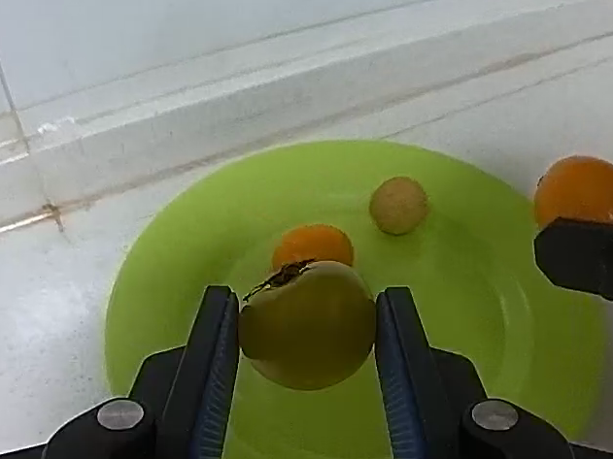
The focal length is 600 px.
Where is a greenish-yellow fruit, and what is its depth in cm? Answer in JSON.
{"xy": [309, 337], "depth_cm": 11.0}
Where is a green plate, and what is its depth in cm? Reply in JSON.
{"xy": [506, 300], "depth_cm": 26.1}
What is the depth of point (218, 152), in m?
0.353
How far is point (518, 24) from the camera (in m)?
0.412
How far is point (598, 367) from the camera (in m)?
0.217
